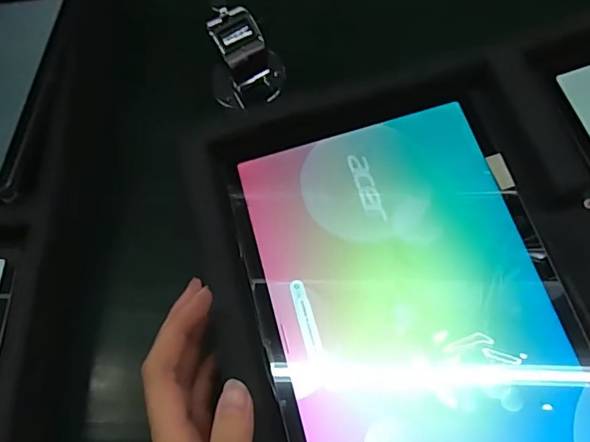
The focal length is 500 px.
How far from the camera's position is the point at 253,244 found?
0.30 metres

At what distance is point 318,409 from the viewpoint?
25.6 centimetres

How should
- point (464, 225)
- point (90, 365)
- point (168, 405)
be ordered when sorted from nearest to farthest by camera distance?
1. point (168, 405)
2. point (464, 225)
3. point (90, 365)

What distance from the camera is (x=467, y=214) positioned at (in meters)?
0.29

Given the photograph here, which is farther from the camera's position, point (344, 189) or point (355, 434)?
point (344, 189)

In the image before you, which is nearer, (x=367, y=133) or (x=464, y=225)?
(x=464, y=225)

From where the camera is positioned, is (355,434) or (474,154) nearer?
(355,434)

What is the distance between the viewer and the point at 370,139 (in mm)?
326

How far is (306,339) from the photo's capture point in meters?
0.27

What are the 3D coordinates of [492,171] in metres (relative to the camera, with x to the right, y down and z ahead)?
(0.122, -0.030, 0.303)

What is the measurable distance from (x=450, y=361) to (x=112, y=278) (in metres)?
0.23

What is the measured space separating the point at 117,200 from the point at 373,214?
0.626 ft

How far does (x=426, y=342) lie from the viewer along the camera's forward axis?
0.26 metres

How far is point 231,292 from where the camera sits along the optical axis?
279mm

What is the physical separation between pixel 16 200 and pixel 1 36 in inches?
10.17

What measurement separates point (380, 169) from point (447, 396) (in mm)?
141

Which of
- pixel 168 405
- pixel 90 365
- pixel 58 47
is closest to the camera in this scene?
pixel 168 405

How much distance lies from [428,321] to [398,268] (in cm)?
3.6

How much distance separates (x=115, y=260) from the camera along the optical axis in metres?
0.36

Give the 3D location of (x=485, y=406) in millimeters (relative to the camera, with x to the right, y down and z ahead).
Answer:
(99, 95, 243)

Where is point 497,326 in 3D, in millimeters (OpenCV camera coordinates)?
(110, 57, 260)

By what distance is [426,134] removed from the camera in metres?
0.32

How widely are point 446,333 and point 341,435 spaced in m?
0.08
